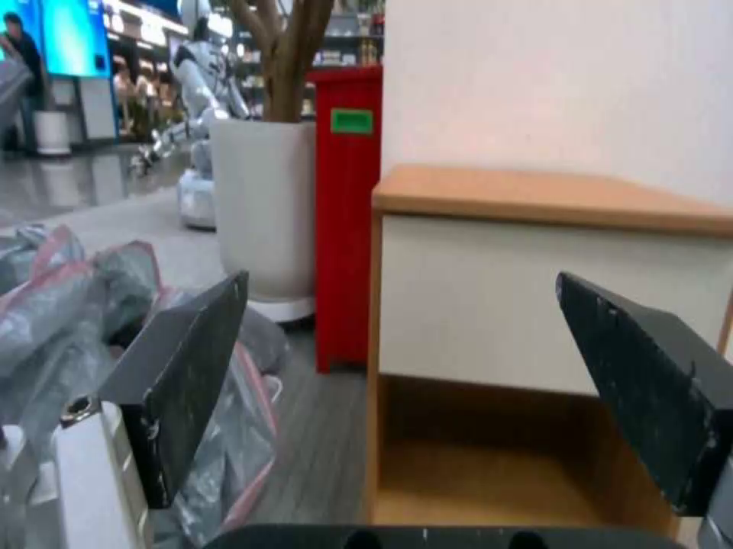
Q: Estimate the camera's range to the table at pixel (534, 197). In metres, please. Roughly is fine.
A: 0.37 metres
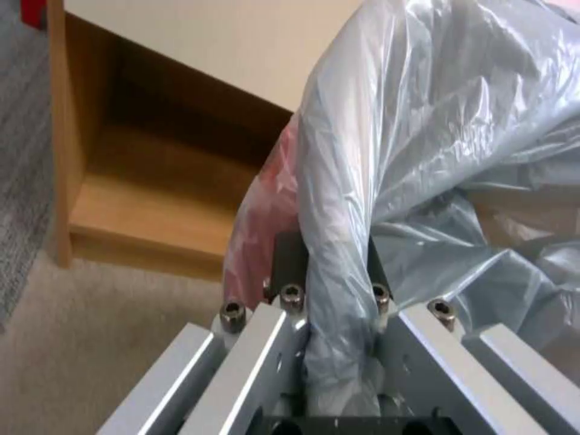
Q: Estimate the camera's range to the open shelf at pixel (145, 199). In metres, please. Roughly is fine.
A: 0.44 metres
